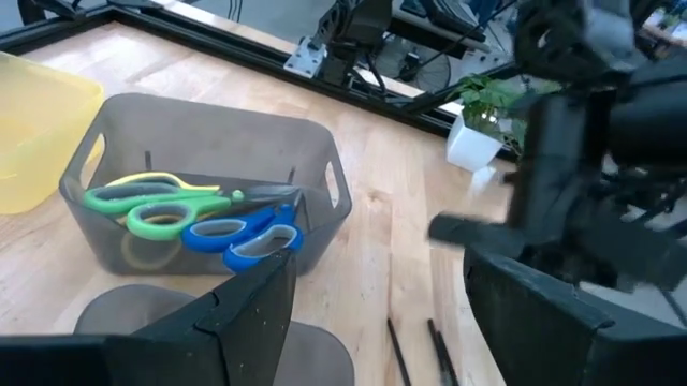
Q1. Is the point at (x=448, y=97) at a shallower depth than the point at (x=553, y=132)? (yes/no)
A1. no

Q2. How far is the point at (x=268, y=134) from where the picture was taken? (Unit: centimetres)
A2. approx. 34.8 cm

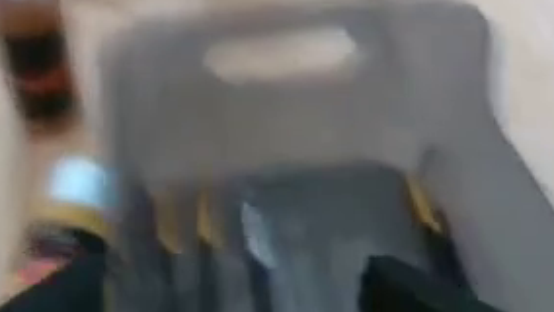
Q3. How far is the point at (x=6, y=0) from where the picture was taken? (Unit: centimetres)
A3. approx. 24.6 cm

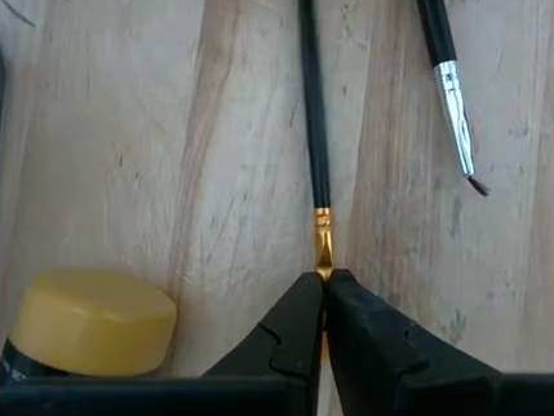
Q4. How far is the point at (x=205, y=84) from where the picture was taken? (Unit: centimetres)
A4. approx. 11.6 cm

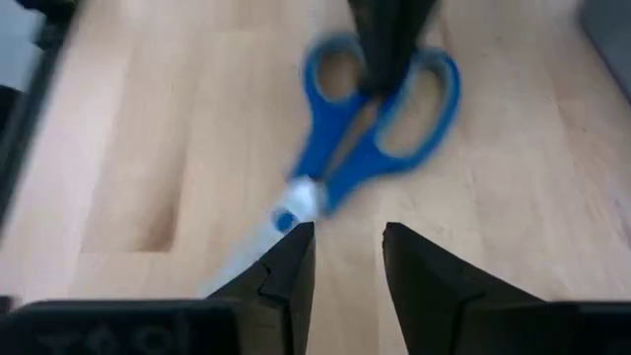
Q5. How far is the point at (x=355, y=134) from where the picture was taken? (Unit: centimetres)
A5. approx. 16.4 cm

